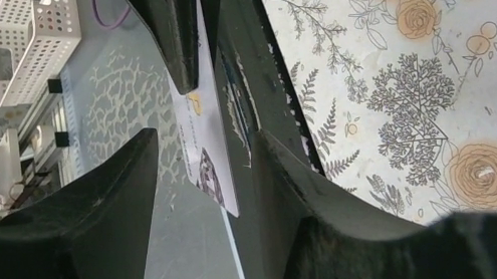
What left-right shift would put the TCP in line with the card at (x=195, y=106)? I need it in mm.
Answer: left 4 mm
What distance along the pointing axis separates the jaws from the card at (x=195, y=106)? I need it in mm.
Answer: 20 mm
